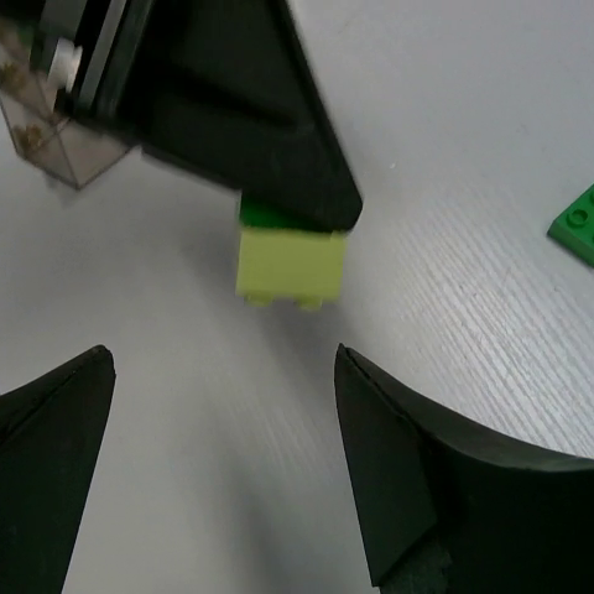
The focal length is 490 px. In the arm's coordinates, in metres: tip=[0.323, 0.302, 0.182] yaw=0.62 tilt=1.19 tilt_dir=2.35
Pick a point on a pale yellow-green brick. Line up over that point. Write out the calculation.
Pale yellow-green brick: at (291, 264)
Going straight down, the gripper lands at: (330, 400)
Gap right in the image ~ 0.023 m (measured in the arm's xy plane; from this camera angle, the point appears left of the landing spot)
Gap up in the image ~ 0.028 m
Image right, in the arm's axes = (cos(yaw), sin(yaw)) = (cos(0.62), sin(0.62)) = (0.814, 0.581)
Image up, in the arm's axes = (-sin(yaw), cos(yaw)) = (-0.581, 0.814)
Move = gap right * image right + gap up * image up = 0.023 * (0.814, 0.581) + 0.028 * (-0.581, 0.814) = (0.002, 0.036) m
Goal = tip + move = (0.323, 0.302) + (0.002, 0.036) = (0.325, 0.338) m
Distance to move = sqrt(0.002**2 + 0.036**2) = 0.036 m
Lined up before the move (within 0.02 m)? 0.036 >= 0.02, so no
